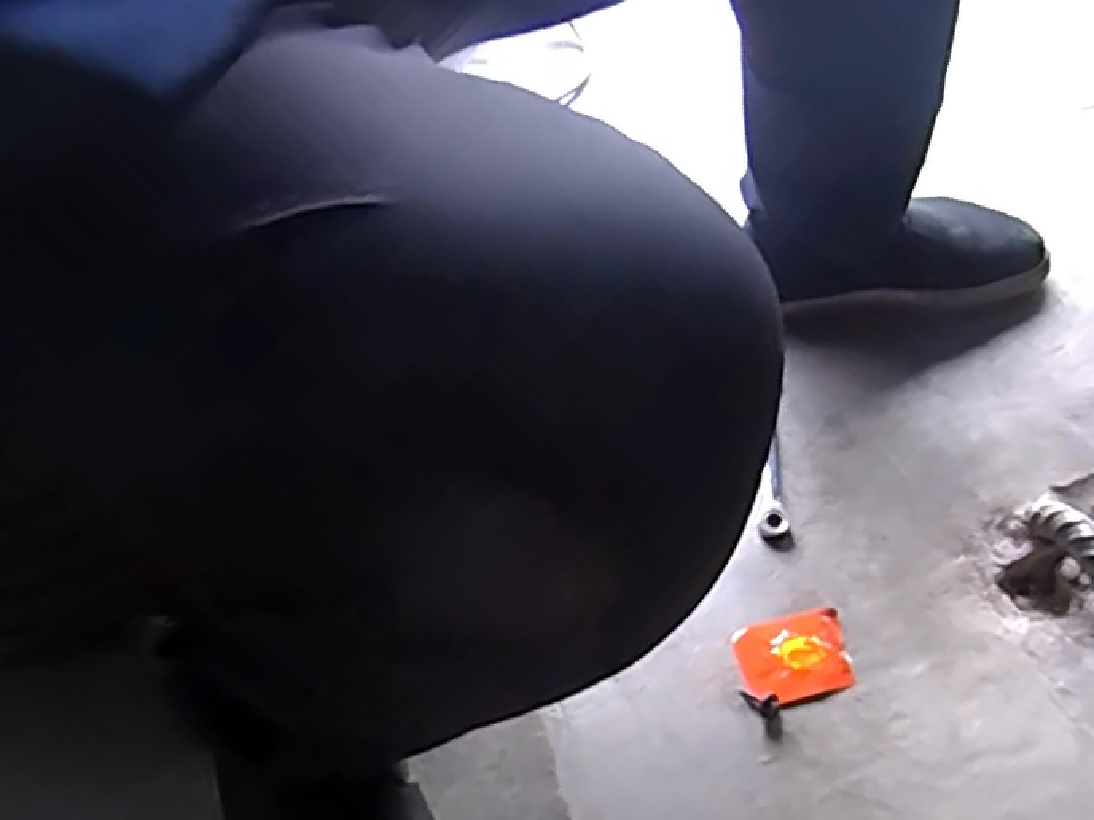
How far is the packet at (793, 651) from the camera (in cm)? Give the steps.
Endpoints: (738, 671), (845, 641)
Physical size ≈ 7.3 cm
Apparent size = √((845 − 738)² + (671 − 641)²) = 111 px
Focal length ≈ 950 px
Distance = focal length × physical size / apparent size = 950 × 7.3 / 111 = 62.5 cm
